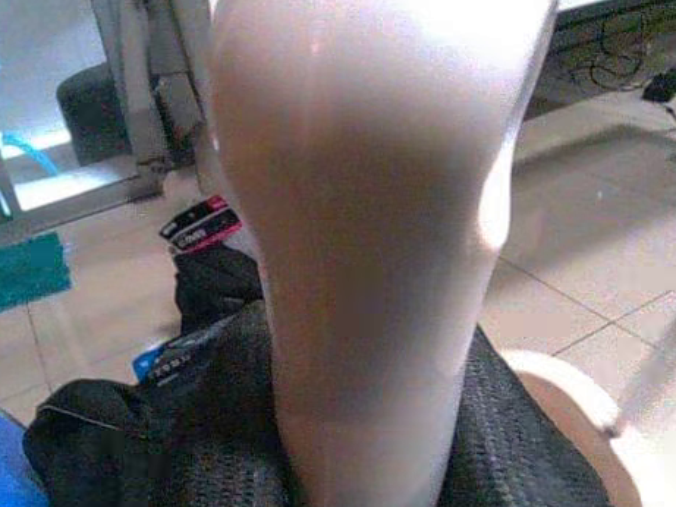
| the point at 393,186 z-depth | 6 cm |
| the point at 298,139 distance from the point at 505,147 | 2 cm |
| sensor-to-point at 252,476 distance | 6 cm |
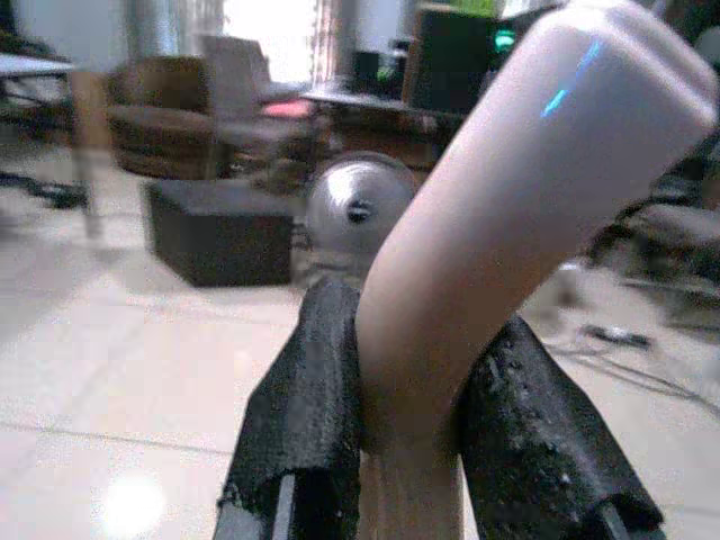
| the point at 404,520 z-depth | 8 cm |
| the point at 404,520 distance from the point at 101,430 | 109 cm |
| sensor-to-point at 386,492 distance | 8 cm |
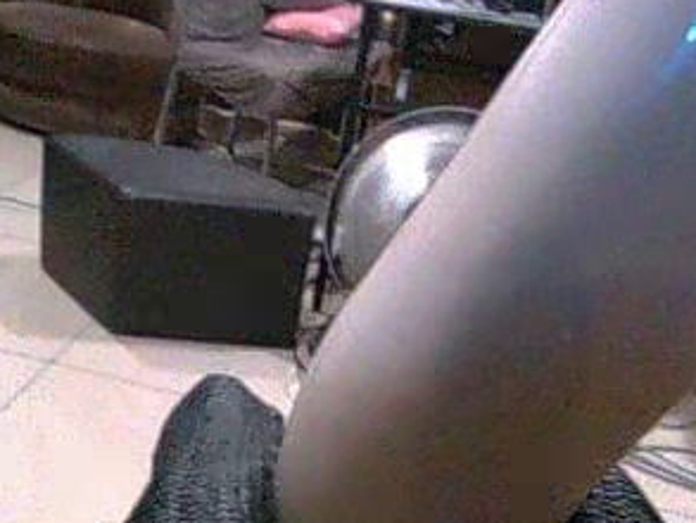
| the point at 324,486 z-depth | 7 cm |
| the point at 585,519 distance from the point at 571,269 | 2 cm |
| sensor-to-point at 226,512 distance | 7 cm |
